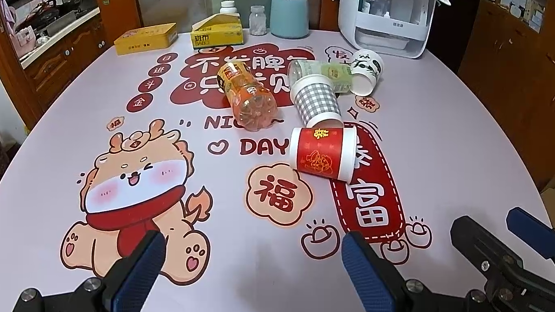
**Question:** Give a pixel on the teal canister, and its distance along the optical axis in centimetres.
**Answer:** (289, 14), 57.6 centimeters

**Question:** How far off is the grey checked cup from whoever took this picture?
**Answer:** 33.2 centimeters, roughly.

